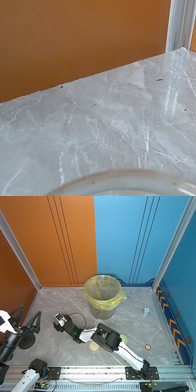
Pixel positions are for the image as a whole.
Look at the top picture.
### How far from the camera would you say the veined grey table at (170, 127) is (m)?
Its depth is about 0.308 m.

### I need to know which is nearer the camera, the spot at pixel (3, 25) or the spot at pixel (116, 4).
The spot at pixel (3, 25) is in front.

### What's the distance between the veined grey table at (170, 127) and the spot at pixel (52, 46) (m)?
About 0.225 m, straight-line.

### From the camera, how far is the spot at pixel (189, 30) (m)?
Somewhere near 0.566 m.

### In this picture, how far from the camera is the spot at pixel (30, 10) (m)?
0.386 m.

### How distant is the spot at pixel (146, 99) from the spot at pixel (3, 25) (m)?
My estimate is 0.215 m.

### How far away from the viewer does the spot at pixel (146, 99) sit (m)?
Somewhere near 0.365 m.

